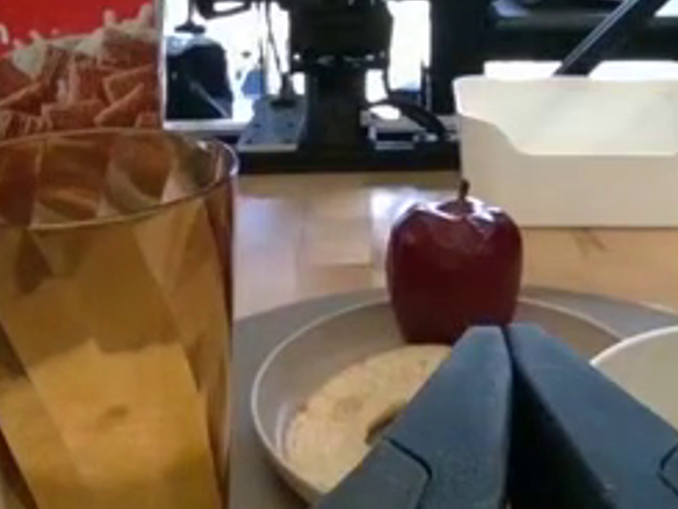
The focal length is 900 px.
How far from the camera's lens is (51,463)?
27.7cm

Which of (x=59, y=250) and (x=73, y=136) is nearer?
(x=59, y=250)

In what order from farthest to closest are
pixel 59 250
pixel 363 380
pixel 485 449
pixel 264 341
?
1. pixel 264 341
2. pixel 363 380
3. pixel 59 250
4. pixel 485 449

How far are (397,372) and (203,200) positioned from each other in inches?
7.10

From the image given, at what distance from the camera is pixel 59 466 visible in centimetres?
27.8

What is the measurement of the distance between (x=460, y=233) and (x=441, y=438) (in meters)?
0.347

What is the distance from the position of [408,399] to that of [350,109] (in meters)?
0.403

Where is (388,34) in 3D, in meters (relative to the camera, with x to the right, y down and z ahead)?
(0.042, -0.182, 0.732)

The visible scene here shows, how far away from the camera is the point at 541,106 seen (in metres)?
0.732

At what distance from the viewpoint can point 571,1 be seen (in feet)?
3.747

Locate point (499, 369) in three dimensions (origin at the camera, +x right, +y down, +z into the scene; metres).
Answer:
(0.016, 0.012, 0.091)

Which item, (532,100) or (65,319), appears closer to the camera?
(65,319)

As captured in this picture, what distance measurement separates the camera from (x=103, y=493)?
0.282 m

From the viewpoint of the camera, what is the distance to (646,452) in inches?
2.79

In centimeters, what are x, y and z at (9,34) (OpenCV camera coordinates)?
(-19.9, -13.4, 55.4)

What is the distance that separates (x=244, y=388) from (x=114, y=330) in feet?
0.653

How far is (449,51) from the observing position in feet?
3.673

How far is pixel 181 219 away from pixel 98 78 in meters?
0.362

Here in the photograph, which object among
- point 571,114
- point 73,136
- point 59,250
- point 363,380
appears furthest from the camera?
point 571,114

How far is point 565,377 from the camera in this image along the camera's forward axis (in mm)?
87

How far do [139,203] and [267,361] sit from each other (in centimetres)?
14.2

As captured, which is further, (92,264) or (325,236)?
(325,236)

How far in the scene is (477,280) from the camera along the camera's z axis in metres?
0.420
